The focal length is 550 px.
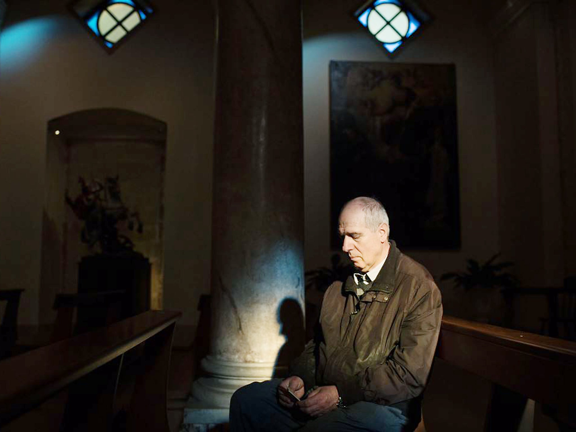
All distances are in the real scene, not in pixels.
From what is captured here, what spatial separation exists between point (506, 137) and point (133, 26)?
6.74 metres

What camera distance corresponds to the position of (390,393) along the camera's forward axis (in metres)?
2.10

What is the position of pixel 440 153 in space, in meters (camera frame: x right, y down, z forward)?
(2.63, -1.08, 9.48)

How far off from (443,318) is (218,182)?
1.83 meters

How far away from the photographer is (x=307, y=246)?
9.16 meters

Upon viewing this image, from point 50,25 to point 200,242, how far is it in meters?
4.56

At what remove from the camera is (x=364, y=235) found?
243 centimetres

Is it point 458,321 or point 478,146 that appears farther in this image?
point 478,146

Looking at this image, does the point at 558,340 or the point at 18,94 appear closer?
the point at 558,340

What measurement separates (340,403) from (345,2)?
892 cm

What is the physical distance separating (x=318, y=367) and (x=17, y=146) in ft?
28.0

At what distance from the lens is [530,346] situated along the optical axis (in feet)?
5.11

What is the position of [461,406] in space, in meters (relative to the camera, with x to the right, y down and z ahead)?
(1.30, 1.42, 4.12)

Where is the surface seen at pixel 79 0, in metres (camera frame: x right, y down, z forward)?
(-3.65, -3.77, 9.63)

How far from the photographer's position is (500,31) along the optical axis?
955 cm

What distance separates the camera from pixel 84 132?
10.7 metres

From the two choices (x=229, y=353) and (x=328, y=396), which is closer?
(x=328, y=396)

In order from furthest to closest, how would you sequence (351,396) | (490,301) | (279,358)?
1. (490,301)
2. (279,358)
3. (351,396)

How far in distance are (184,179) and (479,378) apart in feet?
19.7

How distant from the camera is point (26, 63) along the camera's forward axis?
9406 millimetres

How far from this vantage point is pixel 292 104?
3750 millimetres

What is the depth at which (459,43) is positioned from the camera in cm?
988

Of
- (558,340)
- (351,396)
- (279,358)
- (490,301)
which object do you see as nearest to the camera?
(558,340)
